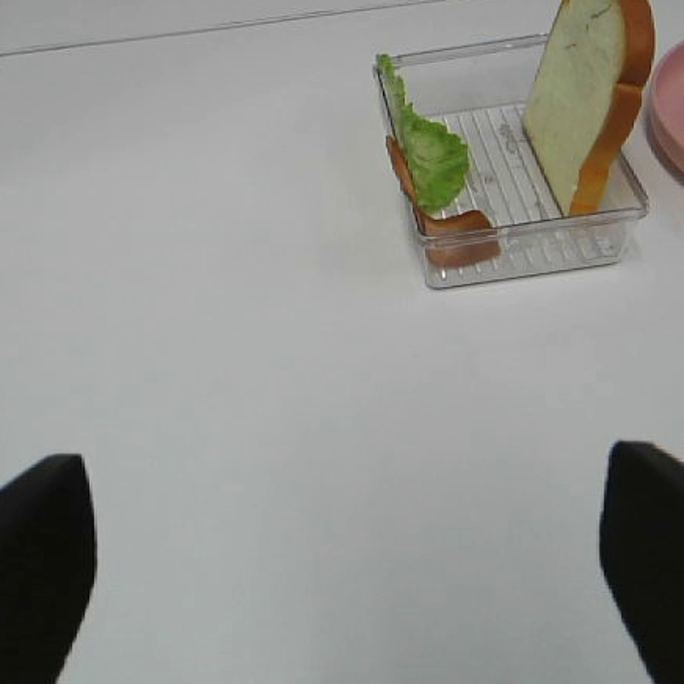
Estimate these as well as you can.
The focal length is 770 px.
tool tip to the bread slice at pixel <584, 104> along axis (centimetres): 37
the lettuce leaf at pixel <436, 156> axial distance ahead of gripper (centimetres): 39
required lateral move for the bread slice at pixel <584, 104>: right
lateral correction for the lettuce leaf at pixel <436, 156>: right
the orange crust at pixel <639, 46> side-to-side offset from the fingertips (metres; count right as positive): 0.16
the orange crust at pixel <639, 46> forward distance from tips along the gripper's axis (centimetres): 33
